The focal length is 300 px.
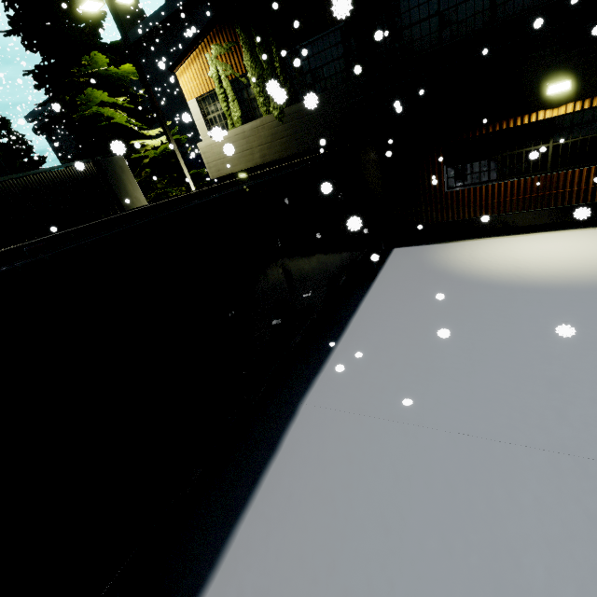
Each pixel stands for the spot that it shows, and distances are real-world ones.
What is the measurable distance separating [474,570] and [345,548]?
1.27 metres

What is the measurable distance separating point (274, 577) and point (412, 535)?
1.59 meters

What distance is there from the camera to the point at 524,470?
11.5 feet

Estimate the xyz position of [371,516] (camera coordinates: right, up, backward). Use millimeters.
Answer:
(869, -2584, -3541)

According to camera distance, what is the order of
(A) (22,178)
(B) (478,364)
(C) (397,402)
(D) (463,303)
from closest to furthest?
(C) (397,402), (B) (478,364), (D) (463,303), (A) (22,178)

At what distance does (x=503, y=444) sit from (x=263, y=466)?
3282 mm

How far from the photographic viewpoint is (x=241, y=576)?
340 centimetres

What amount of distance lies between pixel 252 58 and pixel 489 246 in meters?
10.1

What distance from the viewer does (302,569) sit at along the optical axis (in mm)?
3297

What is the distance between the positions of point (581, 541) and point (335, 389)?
11.0ft

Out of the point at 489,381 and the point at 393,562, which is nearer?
the point at 393,562

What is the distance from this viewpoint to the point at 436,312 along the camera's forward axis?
6.91 m

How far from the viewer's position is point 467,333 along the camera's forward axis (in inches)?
234

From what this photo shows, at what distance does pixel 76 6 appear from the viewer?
11.1 meters

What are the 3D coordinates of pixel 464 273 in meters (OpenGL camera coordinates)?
(4.59, 0.69, -8.28)

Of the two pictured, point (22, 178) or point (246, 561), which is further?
point (22, 178)

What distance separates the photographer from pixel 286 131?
433 inches

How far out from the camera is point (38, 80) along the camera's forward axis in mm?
11039

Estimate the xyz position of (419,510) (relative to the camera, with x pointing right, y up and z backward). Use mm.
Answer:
(1398, -2456, -3455)

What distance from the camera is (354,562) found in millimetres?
3225

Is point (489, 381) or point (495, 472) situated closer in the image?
point (495, 472)

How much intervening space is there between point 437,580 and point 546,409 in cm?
266

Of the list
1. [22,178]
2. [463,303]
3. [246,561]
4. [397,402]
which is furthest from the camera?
[22,178]
